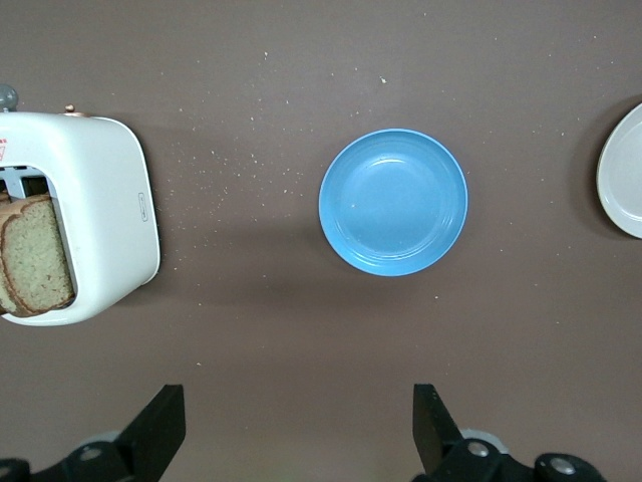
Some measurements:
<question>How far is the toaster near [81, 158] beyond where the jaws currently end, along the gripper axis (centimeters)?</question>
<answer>23.9 cm.</answer>
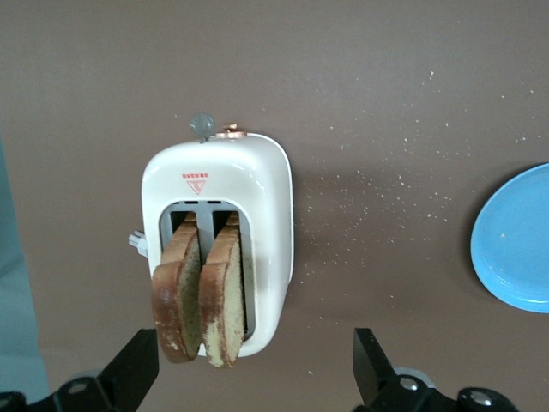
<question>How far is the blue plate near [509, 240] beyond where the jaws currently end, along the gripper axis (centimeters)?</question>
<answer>26.5 cm.</answer>
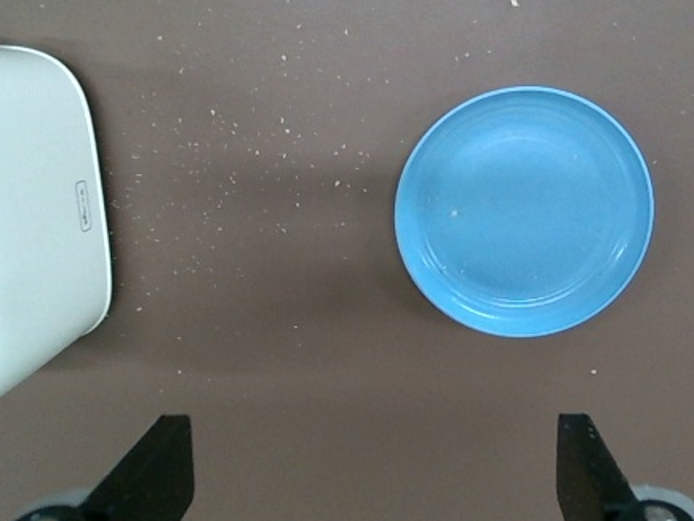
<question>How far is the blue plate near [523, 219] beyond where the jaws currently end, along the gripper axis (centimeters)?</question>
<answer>33.2 cm.</answer>
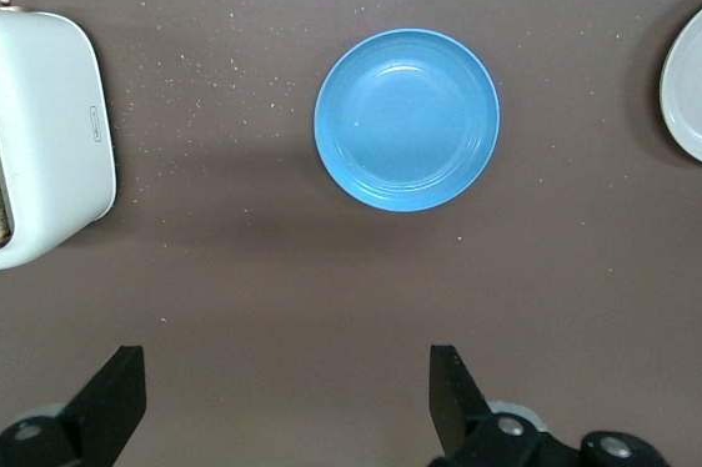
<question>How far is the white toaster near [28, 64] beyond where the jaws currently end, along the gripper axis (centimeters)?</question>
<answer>24.6 cm.</answer>
